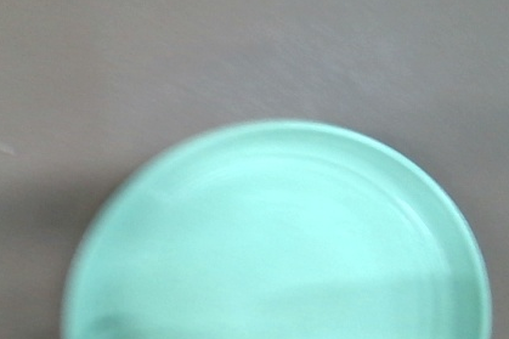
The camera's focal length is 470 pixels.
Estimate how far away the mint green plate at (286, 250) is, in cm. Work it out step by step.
Real size ~ 19.2 cm
Opposite edges: (80, 247), (489, 319)
Size in pixels = sqrt((489 - 80)**2 + (319 - 247)**2) = 415 px
Depth = focal length * real size / size in pixels = 470 * 19.2 / 415 = 21.7 cm
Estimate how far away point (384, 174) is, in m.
0.218
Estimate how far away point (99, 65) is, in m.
0.219
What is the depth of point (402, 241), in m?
0.231
